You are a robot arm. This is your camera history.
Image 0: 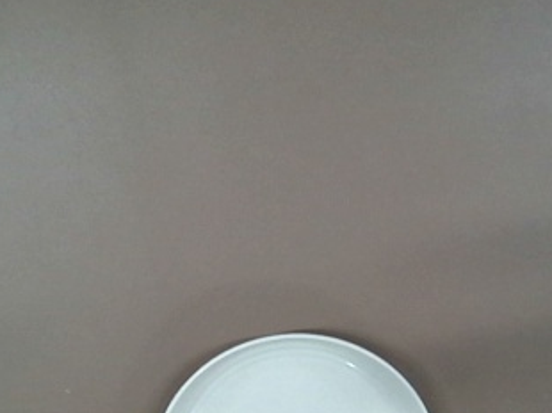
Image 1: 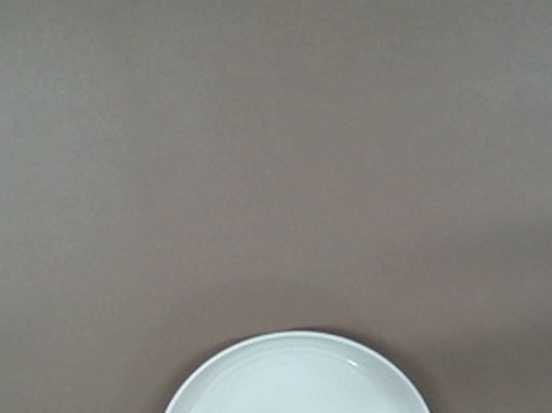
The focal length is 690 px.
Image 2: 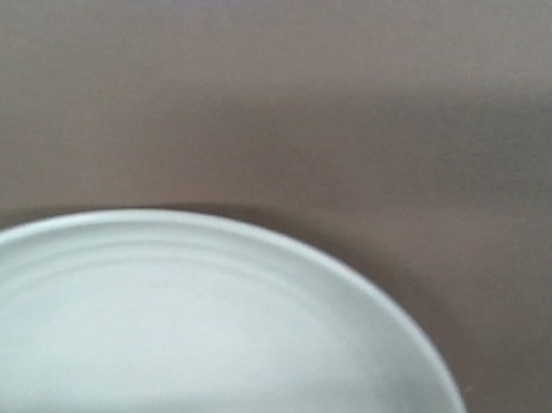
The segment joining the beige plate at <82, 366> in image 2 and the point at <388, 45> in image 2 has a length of 0.13 m.
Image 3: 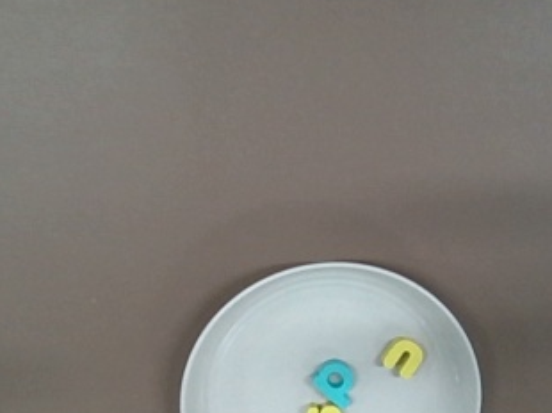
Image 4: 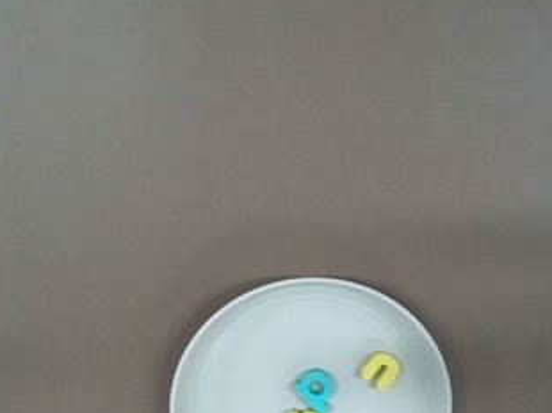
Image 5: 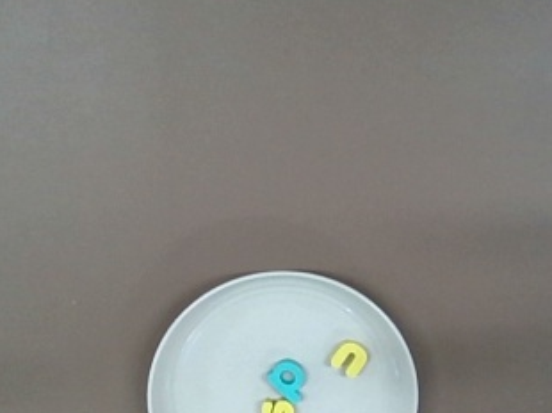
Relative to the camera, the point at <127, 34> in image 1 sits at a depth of 0.47 m.
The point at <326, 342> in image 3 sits 0.46 m from the camera.
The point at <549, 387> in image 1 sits 0.48 m from the camera.
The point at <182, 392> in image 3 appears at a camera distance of 0.44 m.
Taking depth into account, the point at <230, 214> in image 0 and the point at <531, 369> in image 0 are 0.24 m apart.
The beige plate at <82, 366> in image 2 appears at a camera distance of 0.21 m.
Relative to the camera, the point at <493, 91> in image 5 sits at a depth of 0.49 m.
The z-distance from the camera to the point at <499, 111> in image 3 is 0.44 m.
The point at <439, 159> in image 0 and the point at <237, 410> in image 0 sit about 0.22 m from each other.
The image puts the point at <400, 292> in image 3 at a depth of 0.44 m.
